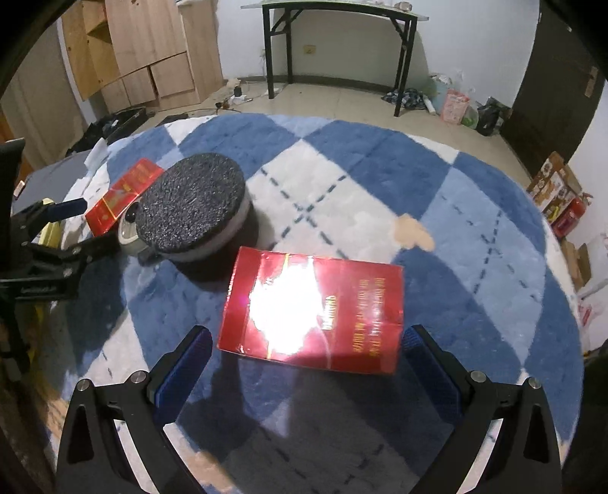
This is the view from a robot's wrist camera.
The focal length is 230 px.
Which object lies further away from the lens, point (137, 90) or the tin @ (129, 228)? point (137, 90)
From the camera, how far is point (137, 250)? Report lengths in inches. 6.2in
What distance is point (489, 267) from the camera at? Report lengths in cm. 15.8cm
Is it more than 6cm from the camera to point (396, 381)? yes
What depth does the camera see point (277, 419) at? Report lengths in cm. 11.9cm
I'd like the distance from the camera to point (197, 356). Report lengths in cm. 9.2cm
